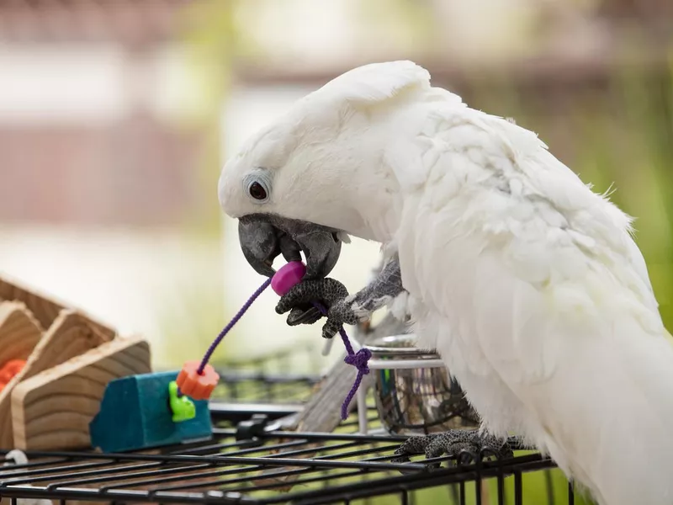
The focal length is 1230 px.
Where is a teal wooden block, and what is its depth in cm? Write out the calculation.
Location: (144, 416)
Edges: (93, 417), (209, 414)
Size in the image = √((209 − 93)² + (417 − 414)²) = 116 px
Actual size ≈ 7.2 cm
Depth = focal length × actual size / size in the image = 1230 × 7.2 / 116 = 76.3 cm
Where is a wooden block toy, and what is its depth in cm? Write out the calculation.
Location: (72, 396)
Edges: (13, 441), (143, 340)
Size in the image = √((143 − 13)² + (441 − 340)²) = 165 px
Actual size ≈ 9.9 cm
Depth = focal length × actual size / size in the image = 1230 × 9.9 / 165 = 73.8 cm
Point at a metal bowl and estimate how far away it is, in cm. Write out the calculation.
Location: (415, 390)
Edges: (368, 342), (454, 428)
Size in the image = √((454 − 368)² + (428 − 342)²) = 122 px
Actual size ≈ 7.4 cm
Depth = focal length × actual size / size in the image = 1230 × 7.4 / 122 = 74.6 cm
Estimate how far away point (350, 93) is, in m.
0.690
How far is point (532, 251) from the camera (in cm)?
62.9
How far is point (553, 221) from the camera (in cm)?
64.1
